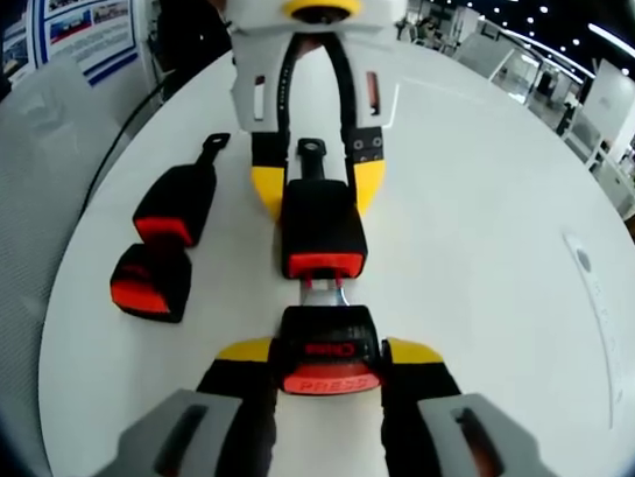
Answer this for the image: the spot at pixel (187,95) closer to the camera than the spot at pixel (142,308)? Reply YES or NO.
Answer:
NO.
So is the spot at pixel (263,294) further from the camera than 40 cm, would you say? Reply YES or NO.
Answer:
NO.
Find the distance between the spot at pixel (128,202) and the camera. In cm, please. Round it.
Answer:
The depth is 19 cm.
Compare the depth of the spot at pixel (274,162) and the spot at pixel (443,369); which is closer to the camera?
Answer:
The spot at pixel (443,369) is the nearer one.
Find the depth of the spot at pixel (461,276). In cm, please. Round it.
Answer:
Depth: 17 cm.
